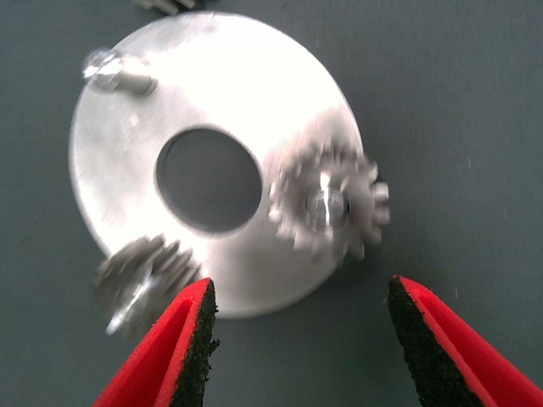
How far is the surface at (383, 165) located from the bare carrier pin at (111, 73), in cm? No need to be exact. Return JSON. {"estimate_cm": 12}
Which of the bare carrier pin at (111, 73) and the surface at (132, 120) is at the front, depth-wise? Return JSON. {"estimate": "bare carrier pin at (111, 73)"}
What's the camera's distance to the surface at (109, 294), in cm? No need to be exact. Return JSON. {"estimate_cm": 14}
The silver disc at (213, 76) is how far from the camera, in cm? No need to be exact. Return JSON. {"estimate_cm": 14}
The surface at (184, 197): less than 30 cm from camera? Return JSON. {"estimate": true}
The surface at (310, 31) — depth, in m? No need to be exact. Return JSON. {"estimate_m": 0.13}
